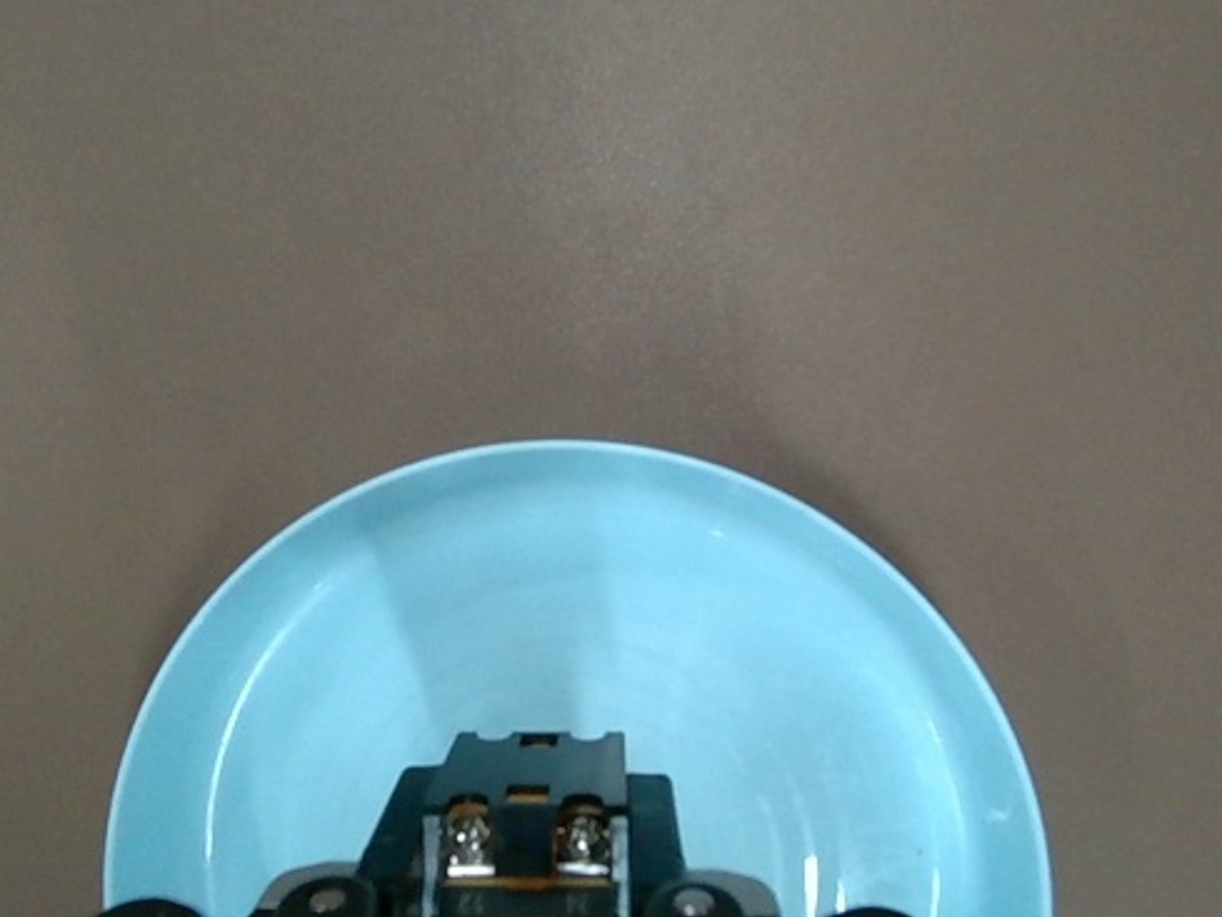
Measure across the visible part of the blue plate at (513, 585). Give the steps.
True size ~ 16.5 cm
Edges: (166, 663), (1012, 741)
Size in pixels = sqrt((1012 - 166)**2 + (741 - 663)**2) = 850 px
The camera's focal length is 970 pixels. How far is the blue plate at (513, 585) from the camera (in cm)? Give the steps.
Distance = focal length * true size / size in pixels = 970 * 16.5 / 850 = 18.8 cm
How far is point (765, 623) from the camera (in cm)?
19.7
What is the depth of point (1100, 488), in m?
0.198
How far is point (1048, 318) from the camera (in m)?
0.196
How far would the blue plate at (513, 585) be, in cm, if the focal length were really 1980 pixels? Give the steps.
Distance = focal length * true size / size in pixels = 1980 * 16.5 / 850 = 38.4 cm
